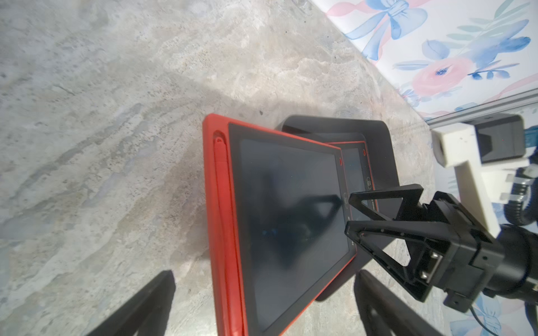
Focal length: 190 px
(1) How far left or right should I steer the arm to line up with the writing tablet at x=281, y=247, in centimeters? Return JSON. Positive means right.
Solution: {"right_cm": 1.1}
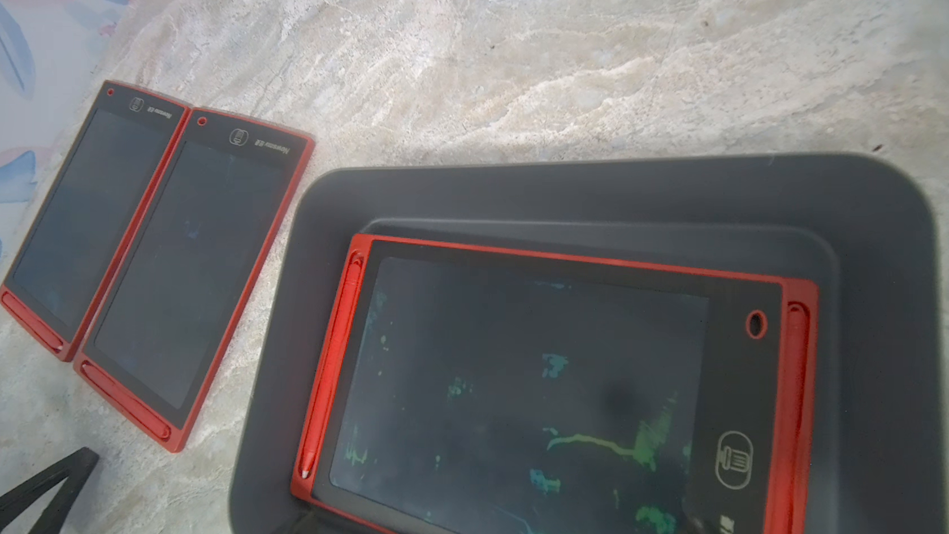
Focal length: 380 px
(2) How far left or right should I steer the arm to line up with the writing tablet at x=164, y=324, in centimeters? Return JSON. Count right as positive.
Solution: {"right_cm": -26.1}
